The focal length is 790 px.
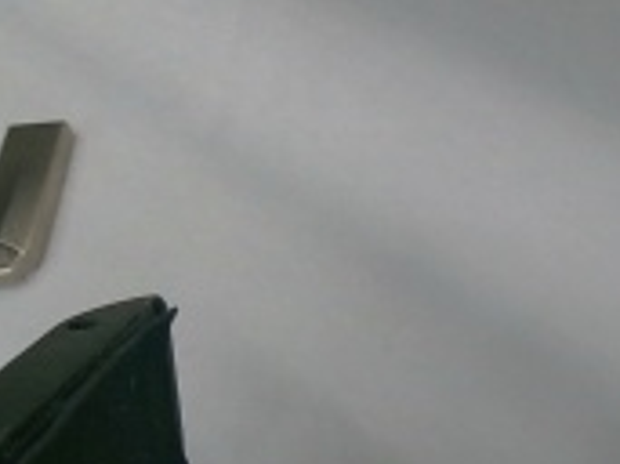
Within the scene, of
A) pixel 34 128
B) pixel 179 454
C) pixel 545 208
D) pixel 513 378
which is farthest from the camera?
pixel 34 128

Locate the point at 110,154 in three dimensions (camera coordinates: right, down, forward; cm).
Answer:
(-3.9, -1.5, 17.2)

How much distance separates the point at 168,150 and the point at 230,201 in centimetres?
2.1

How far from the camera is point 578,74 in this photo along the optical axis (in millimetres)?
163

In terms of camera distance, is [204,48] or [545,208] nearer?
[545,208]

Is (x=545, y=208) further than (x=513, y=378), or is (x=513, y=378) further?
(x=545, y=208)

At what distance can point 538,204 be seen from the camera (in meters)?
0.143

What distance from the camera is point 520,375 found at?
0.122m

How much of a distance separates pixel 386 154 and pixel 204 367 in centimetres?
5.5

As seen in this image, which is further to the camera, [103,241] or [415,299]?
[103,241]

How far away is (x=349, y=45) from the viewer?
0.181m

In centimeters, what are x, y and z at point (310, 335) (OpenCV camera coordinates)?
(0.0, 1.8, 13.5)

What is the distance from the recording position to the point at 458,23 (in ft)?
0.589

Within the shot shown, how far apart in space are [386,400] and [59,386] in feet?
0.200

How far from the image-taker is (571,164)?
0.148m

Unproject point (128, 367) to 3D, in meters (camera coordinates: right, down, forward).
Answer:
(-0.019, 0.015, 0.086)

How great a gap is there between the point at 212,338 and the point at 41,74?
86mm

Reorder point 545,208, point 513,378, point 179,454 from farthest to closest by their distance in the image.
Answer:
1. point 545,208
2. point 513,378
3. point 179,454

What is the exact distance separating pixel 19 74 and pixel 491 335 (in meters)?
0.125

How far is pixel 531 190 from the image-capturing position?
5.73 inches

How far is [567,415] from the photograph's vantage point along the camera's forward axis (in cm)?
11.6

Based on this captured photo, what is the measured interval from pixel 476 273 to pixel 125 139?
8.0 centimetres

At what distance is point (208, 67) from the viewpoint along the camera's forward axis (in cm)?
18.4
